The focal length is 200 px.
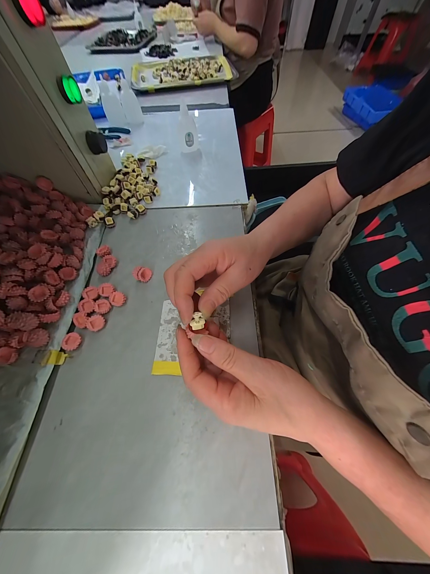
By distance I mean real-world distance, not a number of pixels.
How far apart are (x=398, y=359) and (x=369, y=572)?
1.485 ft

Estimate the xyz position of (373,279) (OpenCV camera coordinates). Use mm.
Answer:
(156, -8, 195)

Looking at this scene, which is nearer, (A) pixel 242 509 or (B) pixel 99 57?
(A) pixel 242 509

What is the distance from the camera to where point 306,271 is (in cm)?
27.8

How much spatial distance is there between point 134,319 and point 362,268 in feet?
0.895

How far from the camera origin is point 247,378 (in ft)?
0.530

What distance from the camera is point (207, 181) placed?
1.313 ft

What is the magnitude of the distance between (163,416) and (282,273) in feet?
1.088

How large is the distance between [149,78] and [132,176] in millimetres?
570

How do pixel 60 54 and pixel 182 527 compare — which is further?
pixel 60 54

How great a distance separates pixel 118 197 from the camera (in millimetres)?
360

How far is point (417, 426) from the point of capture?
134 millimetres

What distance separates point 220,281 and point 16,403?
0.245m

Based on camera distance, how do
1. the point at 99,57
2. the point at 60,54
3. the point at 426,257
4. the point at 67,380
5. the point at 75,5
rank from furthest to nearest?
the point at 75,5 > the point at 99,57 > the point at 60,54 > the point at 67,380 > the point at 426,257

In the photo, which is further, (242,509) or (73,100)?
(73,100)

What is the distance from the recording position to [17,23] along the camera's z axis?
204 millimetres

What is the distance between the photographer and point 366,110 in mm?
1919

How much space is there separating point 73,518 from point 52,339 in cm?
16.8

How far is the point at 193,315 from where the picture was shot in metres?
0.177

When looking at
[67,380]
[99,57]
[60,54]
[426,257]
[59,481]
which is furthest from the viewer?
[99,57]

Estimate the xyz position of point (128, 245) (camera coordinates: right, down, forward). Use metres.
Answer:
(-0.141, -0.068, 0.323)

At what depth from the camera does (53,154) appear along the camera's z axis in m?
0.281

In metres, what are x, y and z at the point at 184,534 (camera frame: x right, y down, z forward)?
(-0.026, 0.209, 0.169)
